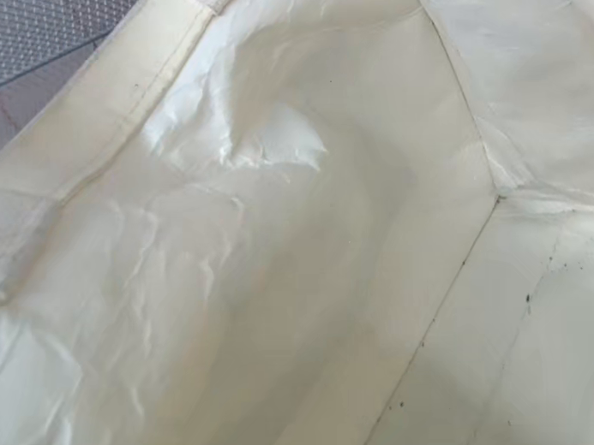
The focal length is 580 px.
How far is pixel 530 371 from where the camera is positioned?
1.024 ft

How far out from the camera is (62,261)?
0.232 metres

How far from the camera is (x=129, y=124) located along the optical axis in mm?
243

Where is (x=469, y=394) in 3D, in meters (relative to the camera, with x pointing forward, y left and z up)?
(0.322, -0.101, -0.095)

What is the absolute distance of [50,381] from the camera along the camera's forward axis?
230 millimetres

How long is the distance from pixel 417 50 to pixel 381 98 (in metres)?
0.031

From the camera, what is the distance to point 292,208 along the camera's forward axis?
0.297 meters

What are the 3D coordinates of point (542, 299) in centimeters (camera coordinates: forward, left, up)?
(33.1, -15.1, -4.5)

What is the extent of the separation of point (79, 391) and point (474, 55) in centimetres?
22.3

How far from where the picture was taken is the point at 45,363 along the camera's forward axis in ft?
0.750

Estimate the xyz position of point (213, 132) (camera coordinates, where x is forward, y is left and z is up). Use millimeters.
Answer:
(263, 31, 35)

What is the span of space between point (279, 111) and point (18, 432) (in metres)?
0.153

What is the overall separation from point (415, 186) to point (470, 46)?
0.092 metres

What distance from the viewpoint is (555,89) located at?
28.0cm

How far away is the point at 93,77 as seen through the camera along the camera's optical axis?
24.2 centimetres

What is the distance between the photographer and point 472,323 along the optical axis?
1.130ft
